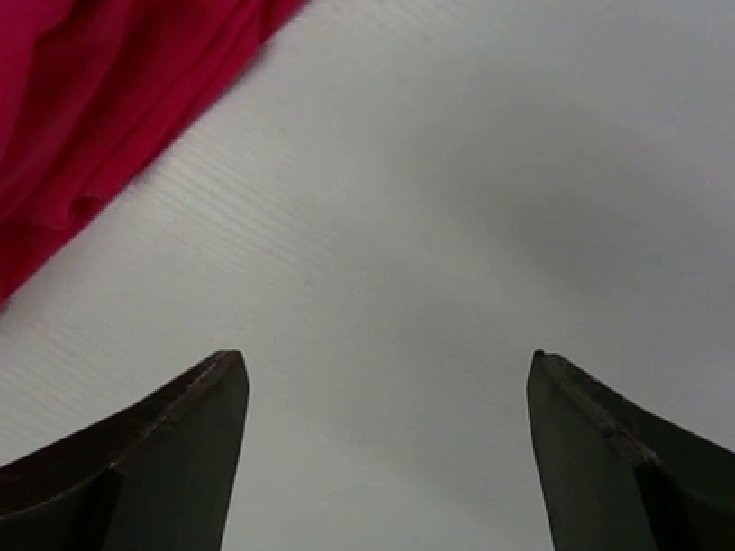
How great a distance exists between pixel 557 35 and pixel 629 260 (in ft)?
0.277

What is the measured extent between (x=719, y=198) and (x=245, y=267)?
0.174m

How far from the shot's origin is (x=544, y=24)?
0.769 feet

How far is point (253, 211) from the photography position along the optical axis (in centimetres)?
26.2

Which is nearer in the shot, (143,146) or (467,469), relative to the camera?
(143,146)

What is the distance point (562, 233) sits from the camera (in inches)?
10.06

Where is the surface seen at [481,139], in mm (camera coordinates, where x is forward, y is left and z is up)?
(248, -40, 48)

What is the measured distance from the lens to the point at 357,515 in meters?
0.299

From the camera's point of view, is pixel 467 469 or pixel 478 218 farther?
pixel 467 469

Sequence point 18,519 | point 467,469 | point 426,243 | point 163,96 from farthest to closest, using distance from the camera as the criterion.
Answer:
1. point 467,469
2. point 426,243
3. point 163,96
4. point 18,519

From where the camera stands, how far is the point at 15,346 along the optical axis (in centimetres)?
28.7

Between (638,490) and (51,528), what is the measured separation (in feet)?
0.205

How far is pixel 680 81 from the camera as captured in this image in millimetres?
237

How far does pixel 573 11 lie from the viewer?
0.233m

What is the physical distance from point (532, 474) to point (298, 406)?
0.324 feet

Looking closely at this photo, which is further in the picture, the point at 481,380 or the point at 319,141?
the point at 481,380

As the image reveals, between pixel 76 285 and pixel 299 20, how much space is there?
0.132m

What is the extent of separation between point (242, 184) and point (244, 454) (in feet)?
0.369

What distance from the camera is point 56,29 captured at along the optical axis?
0.644 feet

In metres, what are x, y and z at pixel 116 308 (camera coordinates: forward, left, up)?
(0.278, 0.098, -0.013)

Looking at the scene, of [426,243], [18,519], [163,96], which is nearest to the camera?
[18,519]

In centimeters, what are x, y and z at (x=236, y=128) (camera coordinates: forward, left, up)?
(25.3, 4.6, 5.2)

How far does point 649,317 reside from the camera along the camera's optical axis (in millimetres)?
263
